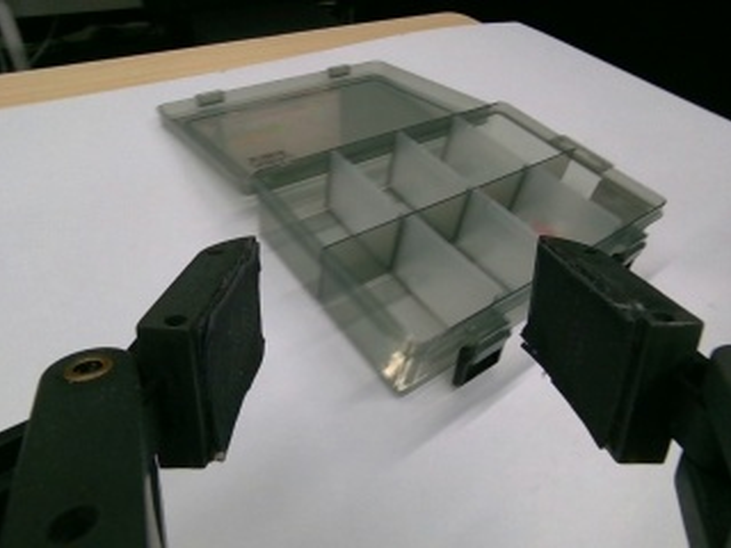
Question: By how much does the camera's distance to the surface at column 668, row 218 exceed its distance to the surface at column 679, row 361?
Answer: It's 275 mm deeper.

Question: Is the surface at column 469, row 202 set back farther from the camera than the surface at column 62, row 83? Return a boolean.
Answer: false

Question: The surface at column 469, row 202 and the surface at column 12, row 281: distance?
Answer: About 232 mm.

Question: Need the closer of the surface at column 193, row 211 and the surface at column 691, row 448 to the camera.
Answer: That's the surface at column 691, row 448.

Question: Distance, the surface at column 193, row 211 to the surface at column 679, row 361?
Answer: approx 265 mm

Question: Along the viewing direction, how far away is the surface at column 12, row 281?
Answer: Approximately 235 mm.

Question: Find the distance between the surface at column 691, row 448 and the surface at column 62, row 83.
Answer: 468 mm

